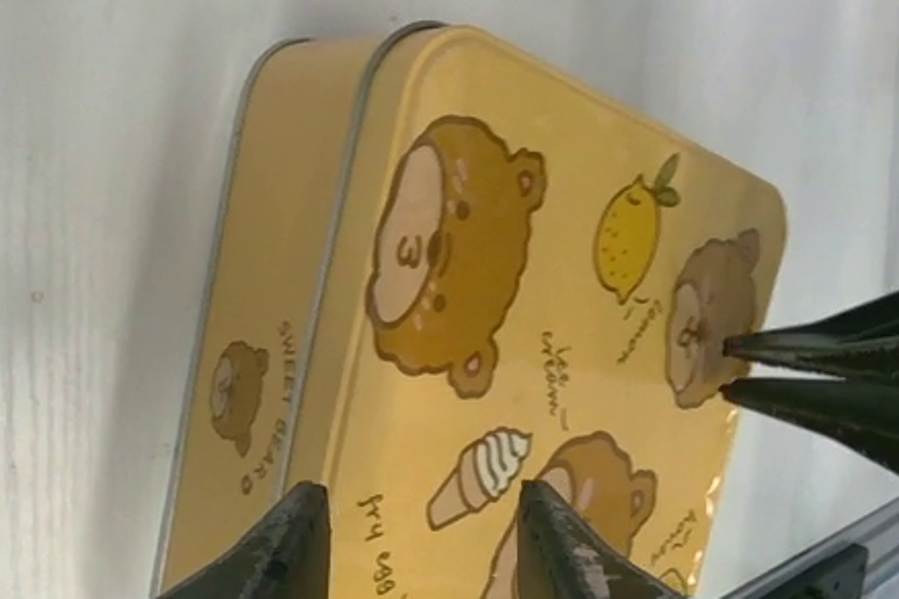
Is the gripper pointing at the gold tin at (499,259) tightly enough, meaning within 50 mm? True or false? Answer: true
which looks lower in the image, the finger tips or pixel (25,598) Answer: Pixel (25,598) is lower in the image.
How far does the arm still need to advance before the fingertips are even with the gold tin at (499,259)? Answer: 0.076 m along the approach axis.
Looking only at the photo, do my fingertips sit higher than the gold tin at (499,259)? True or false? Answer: False.
